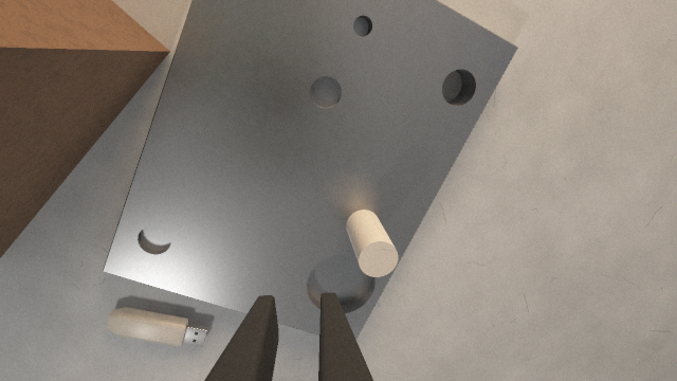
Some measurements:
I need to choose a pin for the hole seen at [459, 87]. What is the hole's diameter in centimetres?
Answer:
1.8
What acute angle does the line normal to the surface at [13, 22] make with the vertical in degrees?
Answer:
90
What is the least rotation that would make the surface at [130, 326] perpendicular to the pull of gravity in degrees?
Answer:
1
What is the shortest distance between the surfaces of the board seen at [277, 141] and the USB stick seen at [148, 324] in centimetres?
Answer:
2.4
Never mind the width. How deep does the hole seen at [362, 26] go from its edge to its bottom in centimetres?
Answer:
0.9
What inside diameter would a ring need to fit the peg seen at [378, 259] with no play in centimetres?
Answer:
1.8
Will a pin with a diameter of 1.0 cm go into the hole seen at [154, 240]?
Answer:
Yes
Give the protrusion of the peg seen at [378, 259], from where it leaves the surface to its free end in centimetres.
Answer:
3.8
